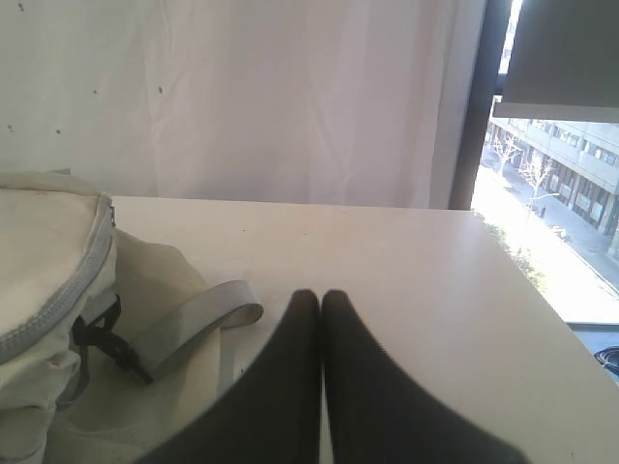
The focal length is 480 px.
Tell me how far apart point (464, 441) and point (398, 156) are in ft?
2.486

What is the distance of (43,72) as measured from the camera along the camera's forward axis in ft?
2.269

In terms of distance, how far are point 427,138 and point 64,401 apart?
63.8cm

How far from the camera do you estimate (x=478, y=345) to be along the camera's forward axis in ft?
1.508

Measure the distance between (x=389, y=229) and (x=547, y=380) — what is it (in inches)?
12.95

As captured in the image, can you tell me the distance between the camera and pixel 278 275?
0.560 meters

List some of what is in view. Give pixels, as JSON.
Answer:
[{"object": "bag", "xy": [48, 262]}]

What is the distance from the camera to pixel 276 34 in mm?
691

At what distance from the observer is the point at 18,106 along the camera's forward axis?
28.05 inches

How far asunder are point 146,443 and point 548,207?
1.064 m

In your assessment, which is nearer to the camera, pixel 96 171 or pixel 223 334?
pixel 223 334

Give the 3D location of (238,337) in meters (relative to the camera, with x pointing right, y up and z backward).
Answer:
(-0.066, -0.119, -0.447)

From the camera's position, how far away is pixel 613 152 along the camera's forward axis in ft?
3.584

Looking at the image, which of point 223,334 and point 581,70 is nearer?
point 223,334

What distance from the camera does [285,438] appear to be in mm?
62

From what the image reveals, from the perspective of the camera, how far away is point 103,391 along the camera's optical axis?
36.7cm

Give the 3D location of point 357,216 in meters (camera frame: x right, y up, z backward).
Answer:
(0.078, -0.009, -0.760)
